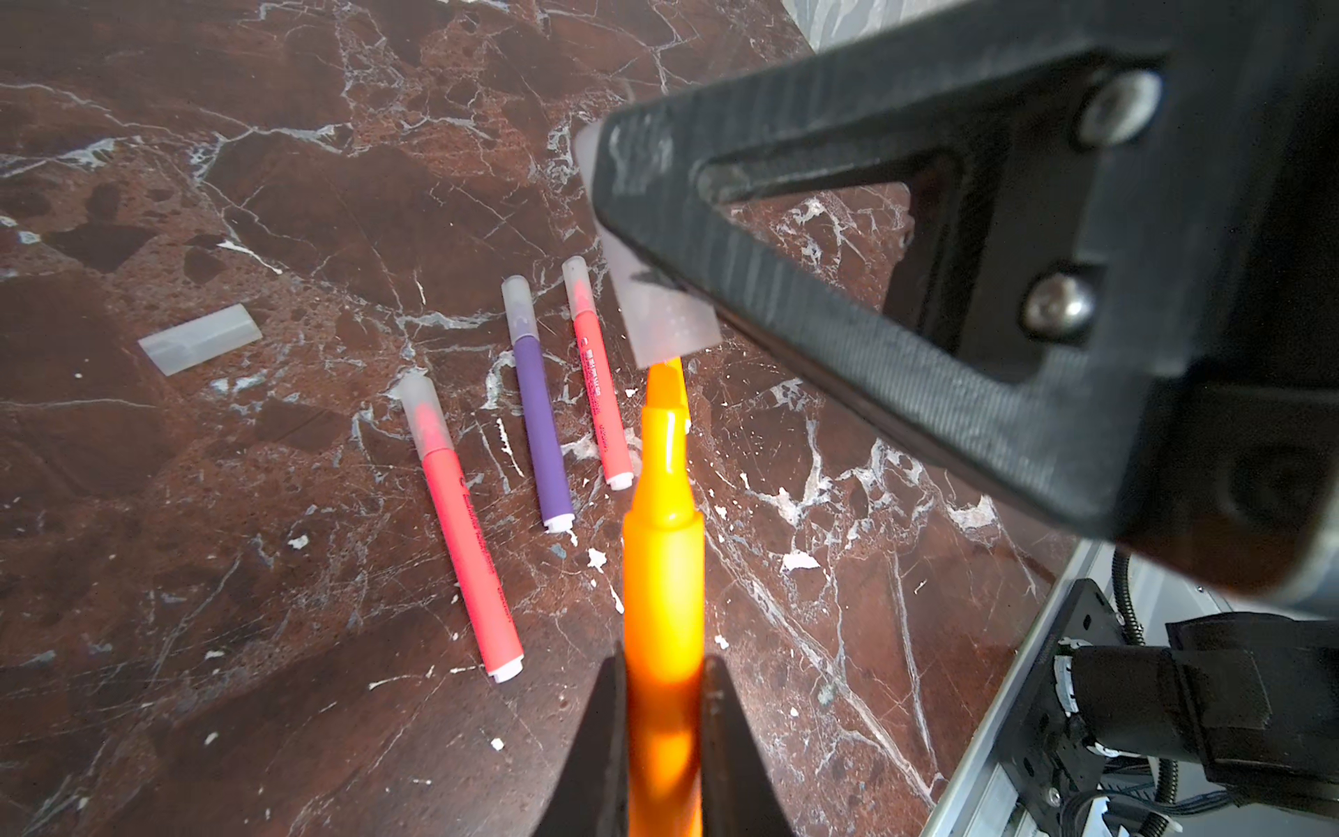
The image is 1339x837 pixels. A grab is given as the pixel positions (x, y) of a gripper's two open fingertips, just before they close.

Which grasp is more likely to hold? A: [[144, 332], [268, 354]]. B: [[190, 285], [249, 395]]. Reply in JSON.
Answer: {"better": "B", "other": "slips"}

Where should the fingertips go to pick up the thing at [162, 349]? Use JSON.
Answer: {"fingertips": [[181, 308], [234, 379]]}

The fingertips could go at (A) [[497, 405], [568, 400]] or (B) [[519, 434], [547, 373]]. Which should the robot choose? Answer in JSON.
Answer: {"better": "A", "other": "finger_hits_object"}

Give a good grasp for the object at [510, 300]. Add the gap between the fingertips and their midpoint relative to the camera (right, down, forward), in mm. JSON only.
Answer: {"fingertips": [[499, 405], [566, 398]], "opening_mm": 36, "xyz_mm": [-73, -7, 256]}

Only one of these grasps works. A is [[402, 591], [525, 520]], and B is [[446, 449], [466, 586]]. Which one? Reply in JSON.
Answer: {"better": "A", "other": "too_narrow"}

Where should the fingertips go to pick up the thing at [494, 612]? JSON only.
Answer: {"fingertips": [[412, 533], [495, 502]]}

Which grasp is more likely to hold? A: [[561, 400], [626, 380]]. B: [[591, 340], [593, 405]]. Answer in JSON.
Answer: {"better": "A", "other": "too_narrow"}

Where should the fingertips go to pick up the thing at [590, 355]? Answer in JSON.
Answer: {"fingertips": [[563, 372], [619, 370]]}

